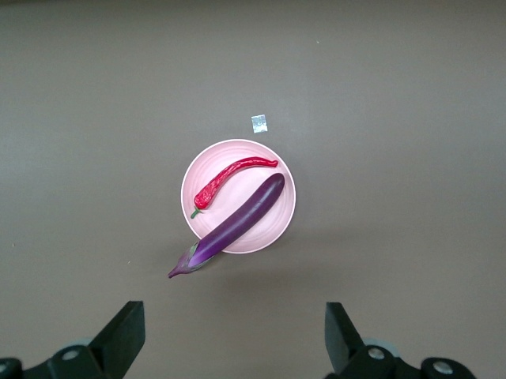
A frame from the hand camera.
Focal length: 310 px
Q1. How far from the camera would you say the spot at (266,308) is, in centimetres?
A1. approx. 56.2 centimetres

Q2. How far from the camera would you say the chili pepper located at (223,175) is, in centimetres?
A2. approx. 52.2 centimetres

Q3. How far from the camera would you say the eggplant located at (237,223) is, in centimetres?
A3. approx. 48.8 centimetres

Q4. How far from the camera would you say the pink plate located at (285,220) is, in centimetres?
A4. approx. 52.9 centimetres

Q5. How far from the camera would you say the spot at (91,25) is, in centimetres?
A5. approx. 54.2 centimetres

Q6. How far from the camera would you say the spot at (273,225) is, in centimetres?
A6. approx. 53.8 centimetres

